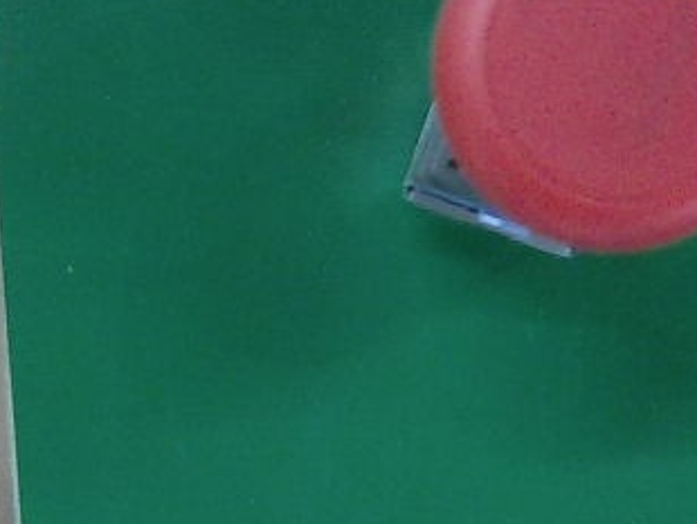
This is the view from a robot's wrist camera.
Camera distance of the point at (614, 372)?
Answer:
183 mm or so.
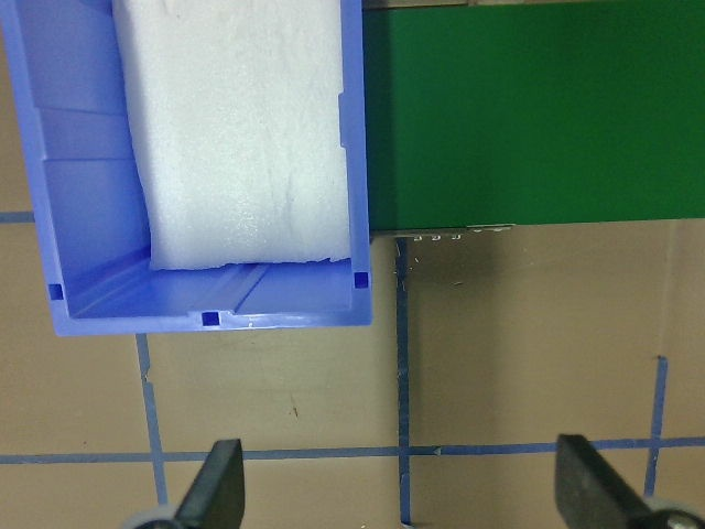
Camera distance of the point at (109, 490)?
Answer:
509 mm or so.
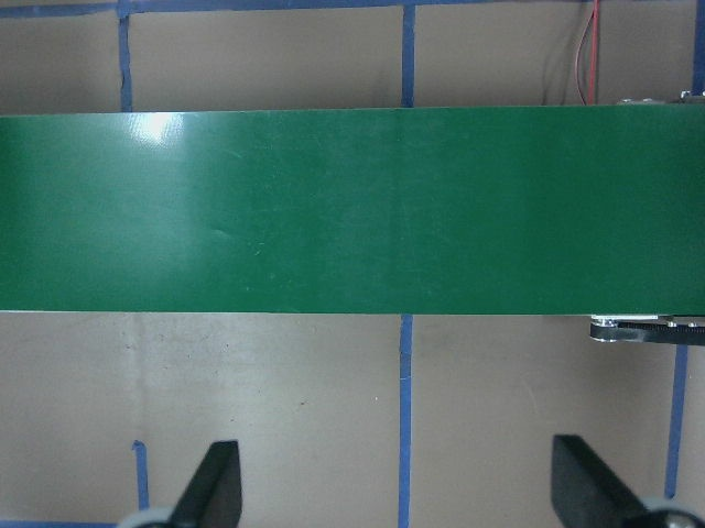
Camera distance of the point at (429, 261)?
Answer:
372 mm or so.
